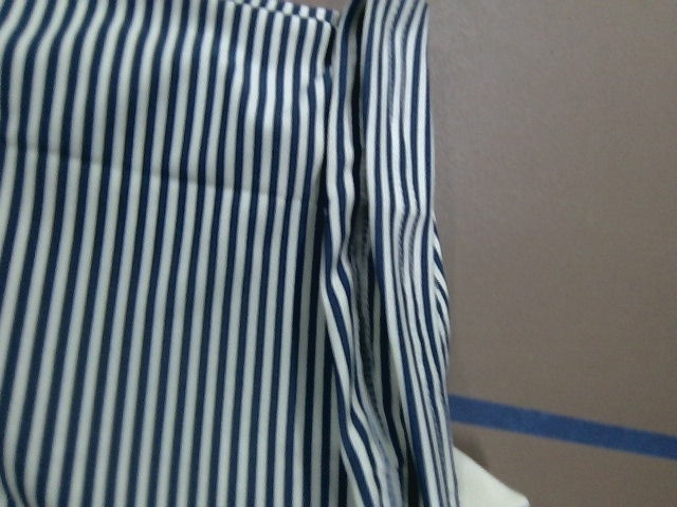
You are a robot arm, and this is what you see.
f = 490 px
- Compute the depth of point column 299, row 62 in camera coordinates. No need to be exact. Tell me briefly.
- The depth of point column 299, row 62 is 8 in.
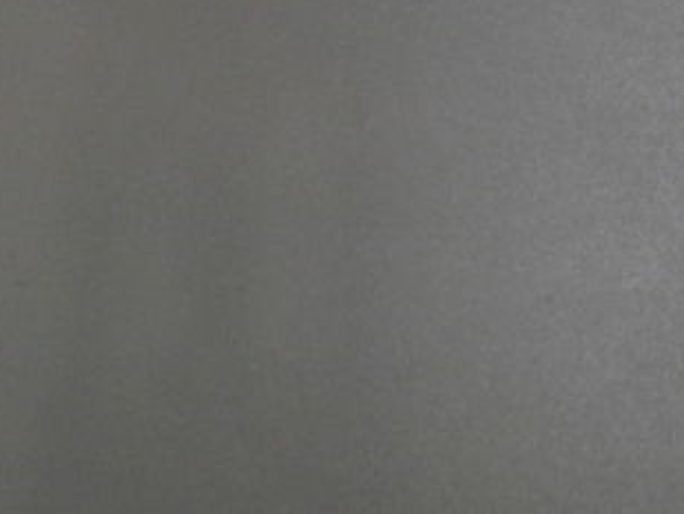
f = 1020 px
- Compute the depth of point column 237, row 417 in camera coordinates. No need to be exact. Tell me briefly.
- The depth of point column 237, row 417 is 10 in.
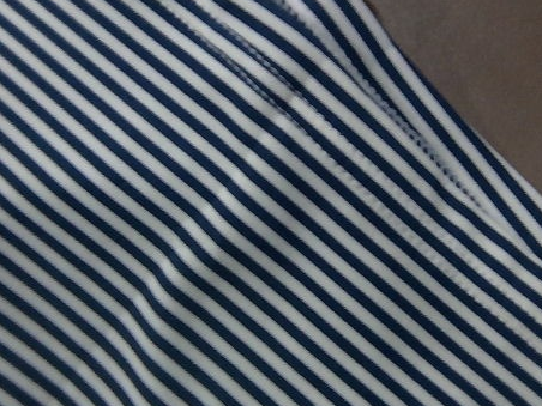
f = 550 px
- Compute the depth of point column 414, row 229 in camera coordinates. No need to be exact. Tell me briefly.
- The depth of point column 414, row 229 is 6 in.
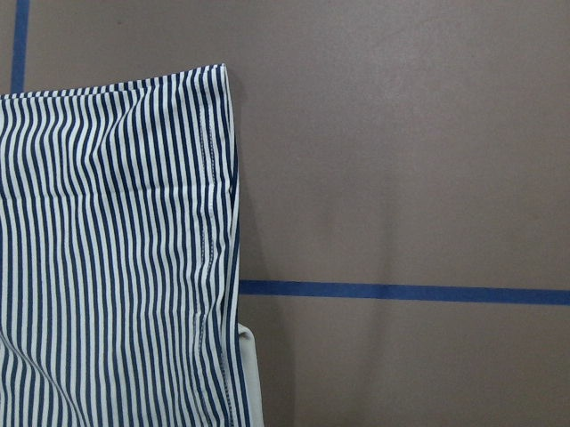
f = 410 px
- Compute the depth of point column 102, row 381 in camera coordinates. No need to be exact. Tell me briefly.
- The depth of point column 102, row 381 is 11 in.
